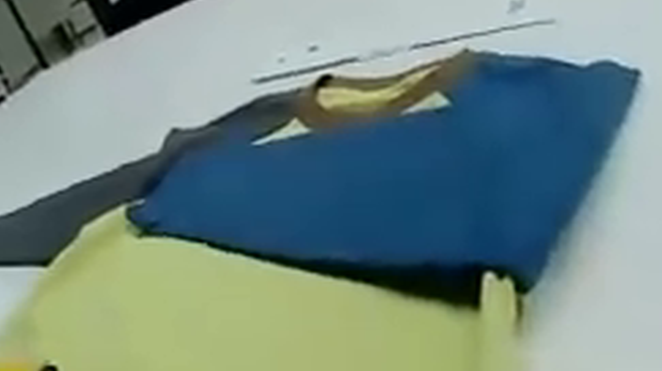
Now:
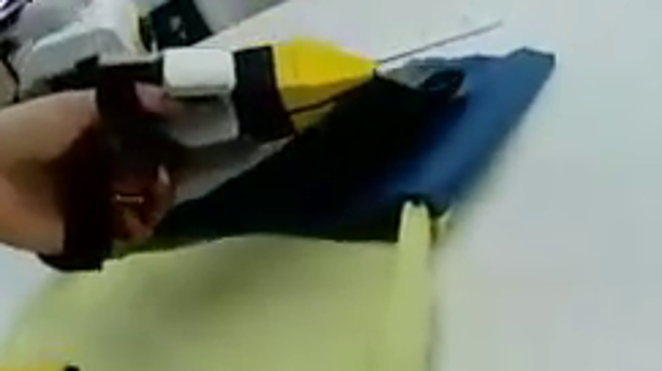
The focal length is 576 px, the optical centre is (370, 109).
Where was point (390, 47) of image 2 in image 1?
[428, 32]
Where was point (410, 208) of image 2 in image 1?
[481, 277]
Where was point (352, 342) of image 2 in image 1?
out of view
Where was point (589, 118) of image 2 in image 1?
out of view
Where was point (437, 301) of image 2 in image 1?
out of view
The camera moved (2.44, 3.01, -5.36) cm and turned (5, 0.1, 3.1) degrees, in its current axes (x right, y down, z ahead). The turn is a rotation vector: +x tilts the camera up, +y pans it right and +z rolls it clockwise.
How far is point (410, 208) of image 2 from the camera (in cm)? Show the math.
In image 1: (481, 277)
Lens distortion: too large to triangulate
Estimated depth ≈ 23.5 cm
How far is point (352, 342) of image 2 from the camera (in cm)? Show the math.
In image 1: out of view, so can't triangulate
Estimated depth ≈ 19.3 cm
